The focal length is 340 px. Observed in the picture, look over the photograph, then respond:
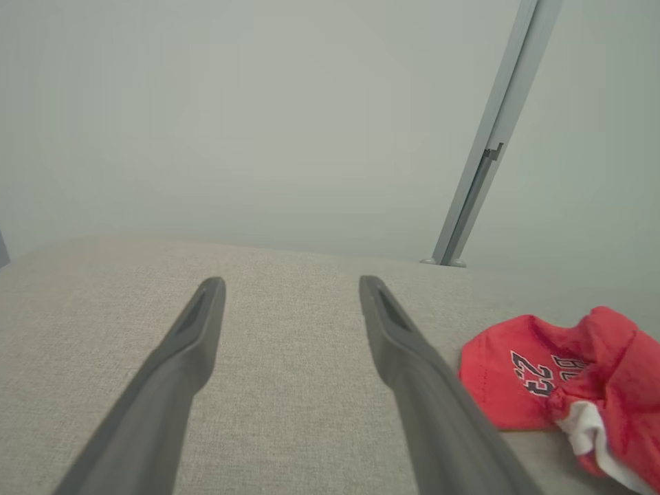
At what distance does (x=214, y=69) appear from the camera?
57.0 cm

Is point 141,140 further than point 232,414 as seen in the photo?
Yes

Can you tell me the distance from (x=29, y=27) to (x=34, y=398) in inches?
24.75

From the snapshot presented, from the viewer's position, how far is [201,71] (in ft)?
1.86

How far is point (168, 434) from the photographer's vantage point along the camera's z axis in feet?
0.19

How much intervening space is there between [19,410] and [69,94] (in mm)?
587

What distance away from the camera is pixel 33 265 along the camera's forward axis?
0.33 m

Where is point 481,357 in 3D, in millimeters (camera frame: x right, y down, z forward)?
(120, 87, 273)

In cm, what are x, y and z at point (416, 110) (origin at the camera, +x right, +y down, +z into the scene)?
(16.0, -25.5, 64.8)

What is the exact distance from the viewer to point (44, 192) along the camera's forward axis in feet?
2.03

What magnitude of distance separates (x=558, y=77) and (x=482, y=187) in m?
0.23

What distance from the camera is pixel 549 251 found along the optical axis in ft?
2.72

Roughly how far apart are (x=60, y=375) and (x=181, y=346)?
0.712ft

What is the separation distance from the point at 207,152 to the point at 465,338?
0.54 m

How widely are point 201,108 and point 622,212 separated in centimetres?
92.2

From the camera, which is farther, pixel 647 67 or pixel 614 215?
pixel 614 215

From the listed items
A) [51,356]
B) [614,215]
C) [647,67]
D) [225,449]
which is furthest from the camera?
[614,215]

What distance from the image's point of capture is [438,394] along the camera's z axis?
66 mm

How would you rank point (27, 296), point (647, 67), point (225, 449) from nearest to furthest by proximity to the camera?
point (225, 449) < point (27, 296) < point (647, 67)

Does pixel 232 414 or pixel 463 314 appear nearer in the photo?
pixel 232 414

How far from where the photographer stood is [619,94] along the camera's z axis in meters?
0.68

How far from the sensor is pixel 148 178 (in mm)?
635

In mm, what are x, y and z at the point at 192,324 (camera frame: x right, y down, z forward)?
(-34, 19, 79)
